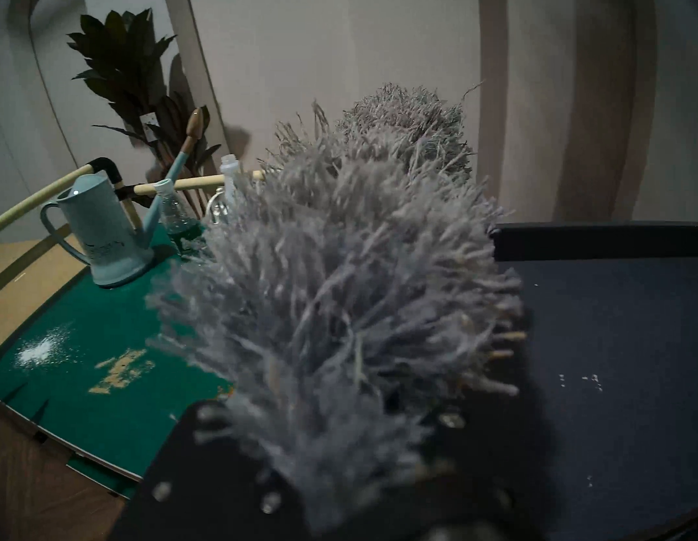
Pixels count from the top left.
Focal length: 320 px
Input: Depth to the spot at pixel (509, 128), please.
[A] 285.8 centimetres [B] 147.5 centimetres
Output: [B] 147.5 centimetres
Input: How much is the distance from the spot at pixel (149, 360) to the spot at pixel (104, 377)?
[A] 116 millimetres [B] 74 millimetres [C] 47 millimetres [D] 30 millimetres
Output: [B] 74 millimetres
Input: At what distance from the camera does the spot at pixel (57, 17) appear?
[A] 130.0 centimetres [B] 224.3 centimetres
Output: [A] 130.0 centimetres
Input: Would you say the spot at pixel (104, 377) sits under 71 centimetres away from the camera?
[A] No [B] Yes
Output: [B] Yes
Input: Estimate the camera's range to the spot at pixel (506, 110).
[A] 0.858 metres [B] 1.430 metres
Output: [B] 1.430 metres
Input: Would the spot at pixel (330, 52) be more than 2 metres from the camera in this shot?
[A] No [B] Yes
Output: [A] No
